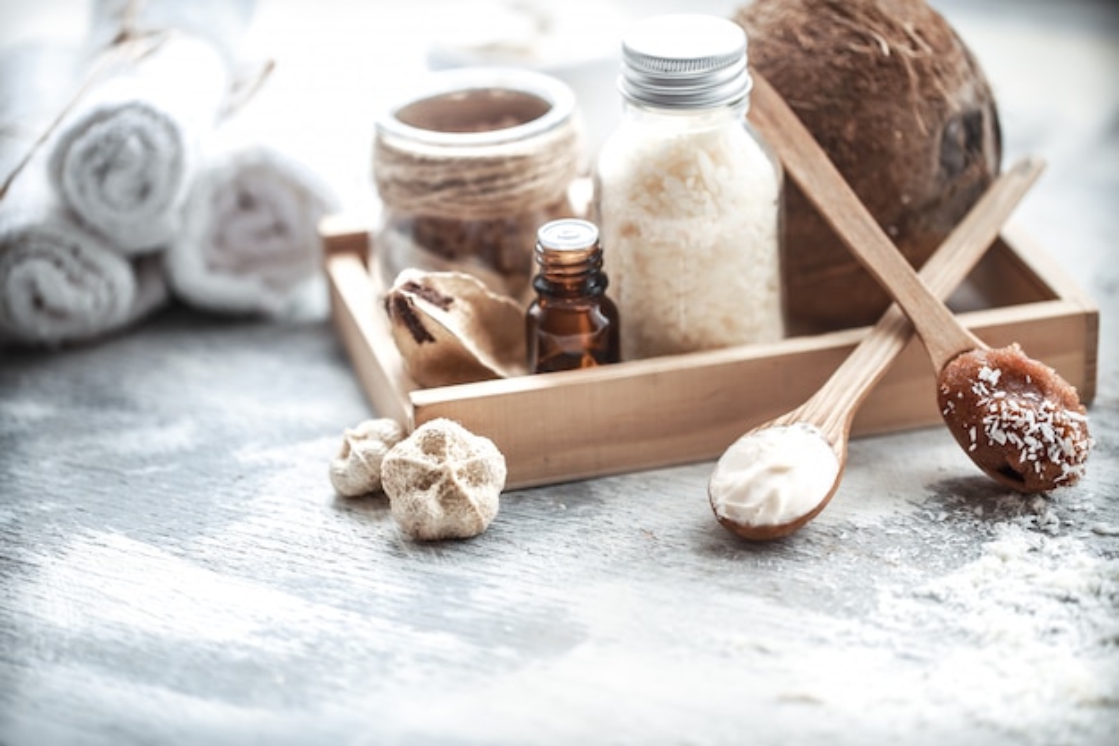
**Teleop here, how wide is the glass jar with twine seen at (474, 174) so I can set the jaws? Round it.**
6 centimetres.

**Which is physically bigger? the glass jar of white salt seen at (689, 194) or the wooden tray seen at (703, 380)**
The wooden tray.

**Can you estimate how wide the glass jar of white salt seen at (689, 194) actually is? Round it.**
6 centimetres.

